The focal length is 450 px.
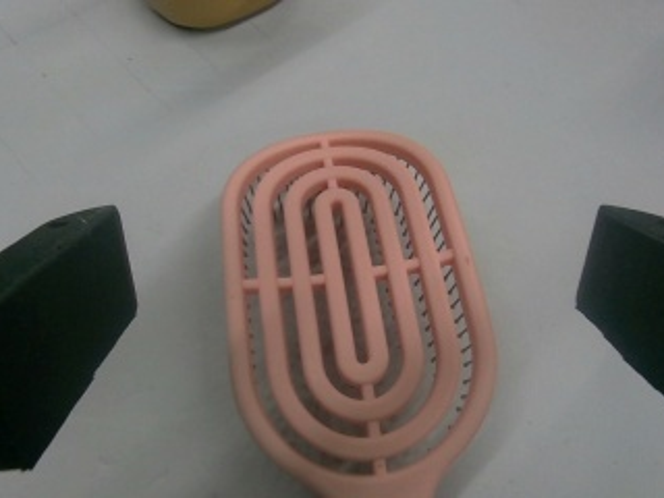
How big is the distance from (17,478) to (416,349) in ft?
0.408

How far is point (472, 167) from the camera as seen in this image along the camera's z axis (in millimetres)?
192

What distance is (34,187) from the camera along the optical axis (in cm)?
17.4

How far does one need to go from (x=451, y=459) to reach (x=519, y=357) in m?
0.057

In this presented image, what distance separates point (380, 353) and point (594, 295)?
57 millimetres

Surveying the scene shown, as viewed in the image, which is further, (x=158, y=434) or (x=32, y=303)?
(x=158, y=434)

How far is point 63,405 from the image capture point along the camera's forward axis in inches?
2.64

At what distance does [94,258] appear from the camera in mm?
75

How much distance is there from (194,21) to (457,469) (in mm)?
212

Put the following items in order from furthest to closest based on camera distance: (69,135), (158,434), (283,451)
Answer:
(69,135) > (158,434) > (283,451)

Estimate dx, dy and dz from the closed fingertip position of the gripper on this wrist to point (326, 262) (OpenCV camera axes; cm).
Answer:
(-0.7, 0.8, 2.8)

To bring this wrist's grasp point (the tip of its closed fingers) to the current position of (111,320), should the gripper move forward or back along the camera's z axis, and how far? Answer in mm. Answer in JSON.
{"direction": "back", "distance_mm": 28}

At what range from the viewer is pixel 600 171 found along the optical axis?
19.6cm

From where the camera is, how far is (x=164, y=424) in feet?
0.468

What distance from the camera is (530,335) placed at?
163 millimetres

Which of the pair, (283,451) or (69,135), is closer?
(283,451)

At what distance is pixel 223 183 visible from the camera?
7.11 inches

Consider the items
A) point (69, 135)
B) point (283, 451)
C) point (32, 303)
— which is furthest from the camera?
point (69, 135)

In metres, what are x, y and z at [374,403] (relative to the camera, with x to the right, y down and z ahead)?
(0.011, 0.042, 0.121)

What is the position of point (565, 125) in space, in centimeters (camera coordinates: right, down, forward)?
(10.7, -5.7, 20.5)

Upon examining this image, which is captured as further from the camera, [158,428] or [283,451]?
[158,428]

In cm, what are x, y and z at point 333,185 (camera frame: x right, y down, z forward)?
(0.0, -2.1, 14.8)

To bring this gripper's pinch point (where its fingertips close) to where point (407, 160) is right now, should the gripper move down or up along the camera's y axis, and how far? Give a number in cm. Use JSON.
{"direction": "up", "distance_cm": 2.6}

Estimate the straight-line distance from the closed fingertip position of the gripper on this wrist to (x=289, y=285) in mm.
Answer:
33

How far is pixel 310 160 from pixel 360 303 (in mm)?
53

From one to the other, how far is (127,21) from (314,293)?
172mm

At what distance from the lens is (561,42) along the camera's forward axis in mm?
228
